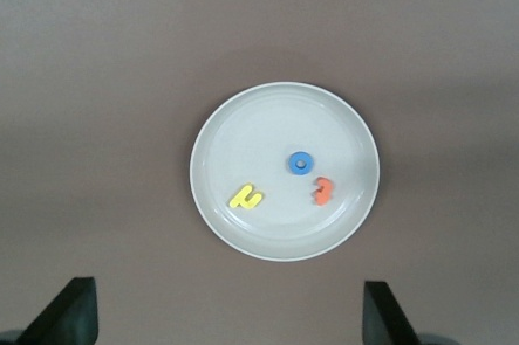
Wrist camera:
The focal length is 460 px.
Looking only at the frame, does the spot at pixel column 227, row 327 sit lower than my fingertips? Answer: Yes.
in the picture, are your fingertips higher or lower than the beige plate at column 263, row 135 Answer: The fingertips are lower in the picture.
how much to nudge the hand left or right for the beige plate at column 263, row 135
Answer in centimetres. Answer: 1.3 centimetres right, roughly.
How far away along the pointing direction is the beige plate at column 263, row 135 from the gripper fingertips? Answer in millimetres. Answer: Looks like 326 millimetres.
